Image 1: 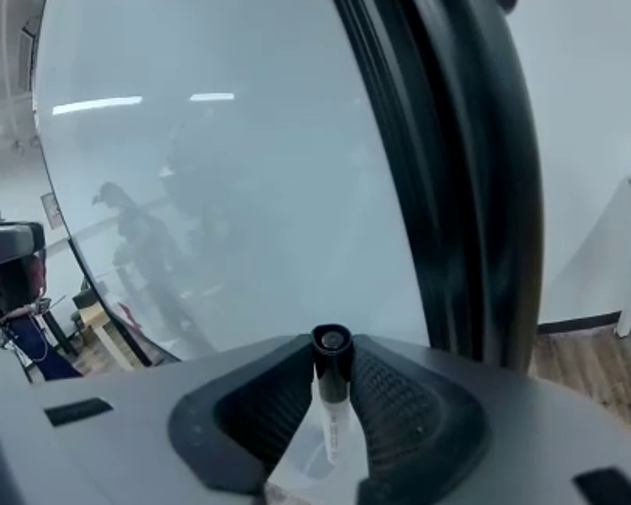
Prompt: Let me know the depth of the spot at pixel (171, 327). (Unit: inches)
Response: 11.4 in

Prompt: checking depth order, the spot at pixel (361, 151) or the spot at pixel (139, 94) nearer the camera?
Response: the spot at pixel (361, 151)

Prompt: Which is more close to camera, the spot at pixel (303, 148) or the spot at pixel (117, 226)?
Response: the spot at pixel (303, 148)

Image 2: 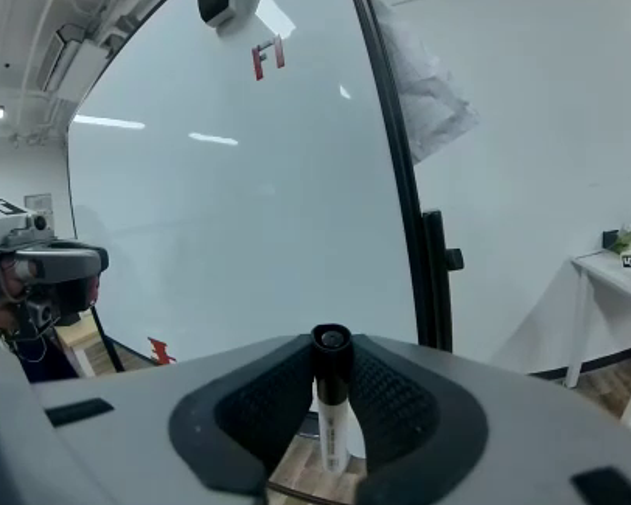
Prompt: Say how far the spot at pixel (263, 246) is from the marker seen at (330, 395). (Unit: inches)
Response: 9.9 in

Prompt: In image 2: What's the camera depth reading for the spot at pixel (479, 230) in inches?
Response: 10.0 in

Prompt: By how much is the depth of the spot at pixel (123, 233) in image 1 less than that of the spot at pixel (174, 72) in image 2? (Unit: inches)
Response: 3.8 in

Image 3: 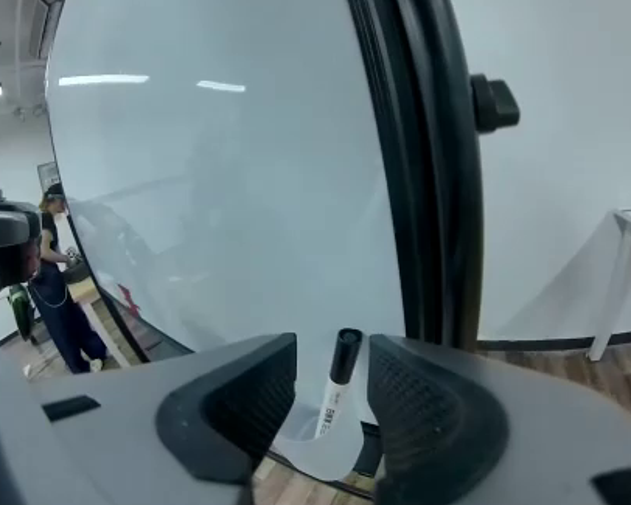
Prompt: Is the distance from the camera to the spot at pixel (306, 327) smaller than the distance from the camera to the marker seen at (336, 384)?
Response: no

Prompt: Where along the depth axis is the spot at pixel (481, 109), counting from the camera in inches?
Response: 2.6 in

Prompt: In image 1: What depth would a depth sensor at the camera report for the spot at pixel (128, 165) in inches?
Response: 6.2 in

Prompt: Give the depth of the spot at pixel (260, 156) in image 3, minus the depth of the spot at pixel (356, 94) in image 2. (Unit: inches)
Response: -3.6 in

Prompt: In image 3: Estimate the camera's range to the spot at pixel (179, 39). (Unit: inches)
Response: 4.9 in

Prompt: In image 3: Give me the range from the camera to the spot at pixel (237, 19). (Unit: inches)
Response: 3.9 in

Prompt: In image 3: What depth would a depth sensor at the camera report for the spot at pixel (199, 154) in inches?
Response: 6.4 in

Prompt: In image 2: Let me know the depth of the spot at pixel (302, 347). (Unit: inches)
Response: 3.8 in

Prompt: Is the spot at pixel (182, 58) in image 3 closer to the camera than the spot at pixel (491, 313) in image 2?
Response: yes

